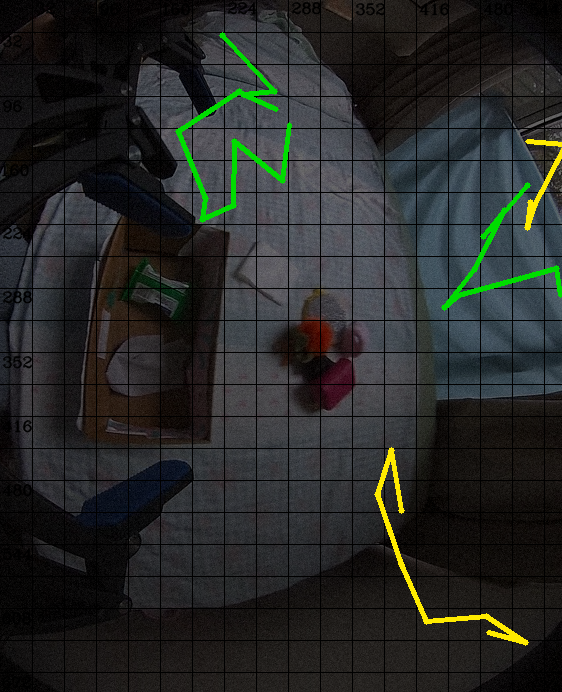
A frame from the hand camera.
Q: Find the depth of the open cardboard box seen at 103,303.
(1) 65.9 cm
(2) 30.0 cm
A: 2
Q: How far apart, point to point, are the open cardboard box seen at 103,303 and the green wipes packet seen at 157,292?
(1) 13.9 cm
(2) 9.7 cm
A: 2
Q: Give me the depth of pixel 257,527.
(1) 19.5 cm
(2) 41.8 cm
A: 2
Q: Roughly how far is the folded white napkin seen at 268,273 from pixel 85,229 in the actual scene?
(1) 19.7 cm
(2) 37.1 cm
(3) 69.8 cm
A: 2
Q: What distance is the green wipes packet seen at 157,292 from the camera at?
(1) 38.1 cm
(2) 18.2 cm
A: 1
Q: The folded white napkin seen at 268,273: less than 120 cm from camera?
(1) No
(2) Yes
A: 2
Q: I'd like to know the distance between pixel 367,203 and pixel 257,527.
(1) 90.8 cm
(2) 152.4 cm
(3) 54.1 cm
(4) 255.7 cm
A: 1
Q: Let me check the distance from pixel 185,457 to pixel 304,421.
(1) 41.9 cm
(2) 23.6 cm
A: 2
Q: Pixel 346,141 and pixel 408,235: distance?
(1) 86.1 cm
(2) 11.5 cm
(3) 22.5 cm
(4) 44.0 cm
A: 4
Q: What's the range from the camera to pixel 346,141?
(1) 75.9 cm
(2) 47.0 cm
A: 1
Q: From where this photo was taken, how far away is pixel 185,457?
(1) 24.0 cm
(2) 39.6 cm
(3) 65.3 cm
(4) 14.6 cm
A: 2
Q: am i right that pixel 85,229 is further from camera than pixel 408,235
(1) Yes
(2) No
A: 2
